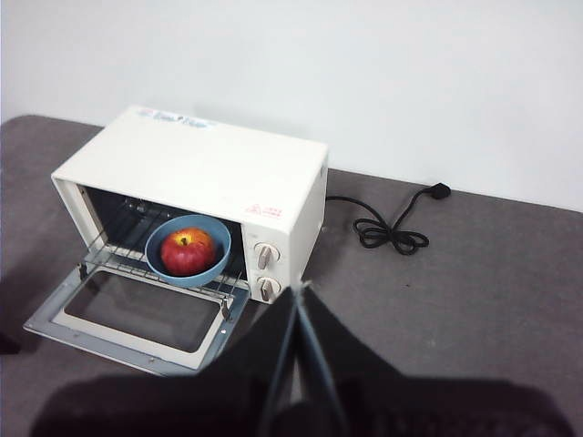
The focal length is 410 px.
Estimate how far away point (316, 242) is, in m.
0.779
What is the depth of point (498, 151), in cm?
80.7
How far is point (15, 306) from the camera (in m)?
0.661
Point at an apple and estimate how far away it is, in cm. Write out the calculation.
Location: (189, 251)
Opposite edges: (161, 260), (213, 243)
Size in pixels = √((213 − 161)² + (260 − 243)²) = 55 px
Real size ≈ 7.4 cm
Depth = focal length × real size / size in pixels = 410 × 7.4 / 55 = 55.2 cm
